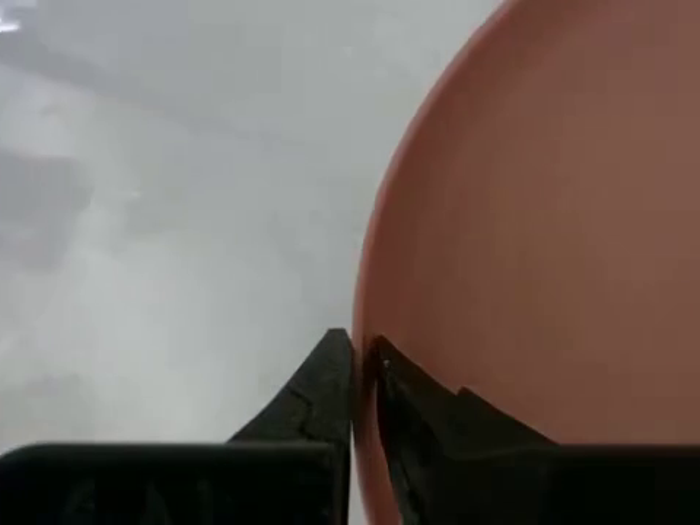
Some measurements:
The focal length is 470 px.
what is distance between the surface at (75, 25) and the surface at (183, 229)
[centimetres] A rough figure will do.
13
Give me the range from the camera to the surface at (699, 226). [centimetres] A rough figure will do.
11
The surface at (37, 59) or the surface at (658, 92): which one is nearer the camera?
surface at (658, 92)
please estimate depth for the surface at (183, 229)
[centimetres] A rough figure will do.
19
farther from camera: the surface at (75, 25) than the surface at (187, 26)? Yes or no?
yes
